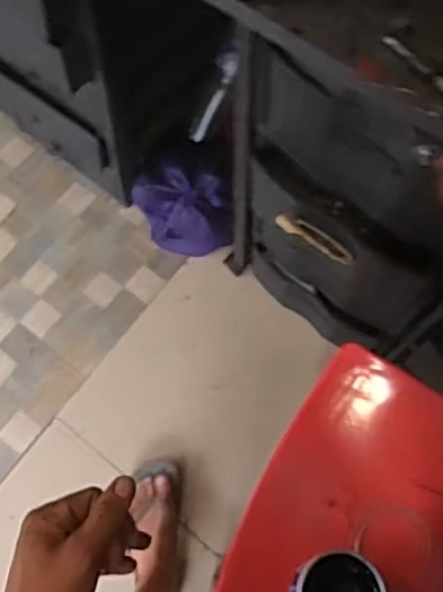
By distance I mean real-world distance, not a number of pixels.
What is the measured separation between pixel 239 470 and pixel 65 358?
0.43 m

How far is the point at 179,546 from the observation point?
1.36 m

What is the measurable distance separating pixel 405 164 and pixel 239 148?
0.31m

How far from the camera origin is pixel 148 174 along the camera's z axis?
1.46 meters

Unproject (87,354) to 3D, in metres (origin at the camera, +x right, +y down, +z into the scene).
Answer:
(-0.284, 0.123, 1.454)

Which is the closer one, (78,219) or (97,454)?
(97,454)

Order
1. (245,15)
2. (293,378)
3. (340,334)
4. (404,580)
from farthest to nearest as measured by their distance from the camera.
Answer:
(293,378), (340,334), (404,580), (245,15)

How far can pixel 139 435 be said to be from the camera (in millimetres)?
1421

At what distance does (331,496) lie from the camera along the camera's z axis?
0.95 metres

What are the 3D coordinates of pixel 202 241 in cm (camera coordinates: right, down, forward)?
(-4.1, -11.6, 144.9)

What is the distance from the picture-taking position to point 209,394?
56.66 inches

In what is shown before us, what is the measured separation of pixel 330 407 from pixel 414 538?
19.5 cm

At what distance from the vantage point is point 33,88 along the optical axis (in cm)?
129.9

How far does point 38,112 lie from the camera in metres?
1.55

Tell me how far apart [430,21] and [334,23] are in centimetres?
9.9

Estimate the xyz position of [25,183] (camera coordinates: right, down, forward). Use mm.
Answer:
(-461, -265, 1581)

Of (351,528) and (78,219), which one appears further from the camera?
(78,219)

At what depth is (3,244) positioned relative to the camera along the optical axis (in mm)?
1533

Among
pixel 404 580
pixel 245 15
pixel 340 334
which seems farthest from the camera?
pixel 340 334

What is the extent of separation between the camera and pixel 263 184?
3.319 ft

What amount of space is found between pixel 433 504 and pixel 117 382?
0.71 meters

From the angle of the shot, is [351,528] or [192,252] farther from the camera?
[192,252]

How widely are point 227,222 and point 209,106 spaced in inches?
10.04
